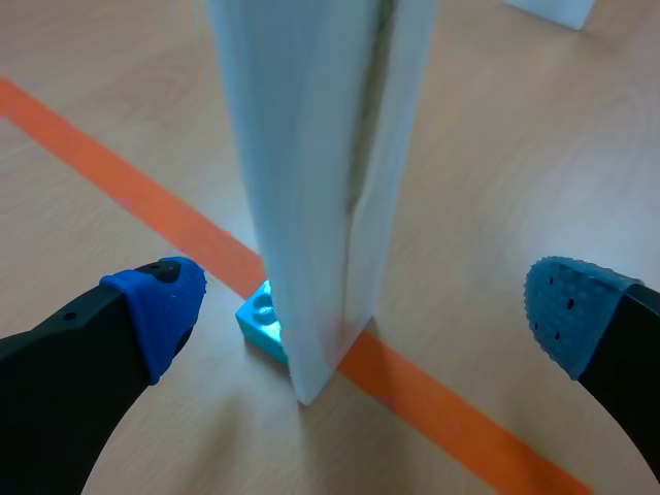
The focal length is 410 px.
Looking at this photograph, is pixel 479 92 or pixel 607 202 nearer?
pixel 607 202

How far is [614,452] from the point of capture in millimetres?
143

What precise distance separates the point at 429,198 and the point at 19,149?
0.717 feet

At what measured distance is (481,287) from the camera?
0.584 feet

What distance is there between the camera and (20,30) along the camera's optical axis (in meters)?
0.27

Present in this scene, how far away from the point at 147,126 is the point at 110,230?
72mm

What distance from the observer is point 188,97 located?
0.24 meters

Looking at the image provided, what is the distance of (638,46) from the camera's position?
0.29 m

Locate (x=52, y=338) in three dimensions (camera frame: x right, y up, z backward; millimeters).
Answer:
(-45, -13, -65)

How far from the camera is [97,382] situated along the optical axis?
0.245ft

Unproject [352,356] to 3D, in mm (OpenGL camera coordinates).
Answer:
(7, -40, -160)

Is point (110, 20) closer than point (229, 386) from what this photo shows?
No

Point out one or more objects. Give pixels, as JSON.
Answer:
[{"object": "white leaf card", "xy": [321, 155]}]

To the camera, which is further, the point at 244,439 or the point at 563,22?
the point at 563,22

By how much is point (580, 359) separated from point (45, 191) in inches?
9.20

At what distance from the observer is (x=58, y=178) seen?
0.20 meters

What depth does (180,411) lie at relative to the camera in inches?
5.76

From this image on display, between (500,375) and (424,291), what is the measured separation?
0.147 ft
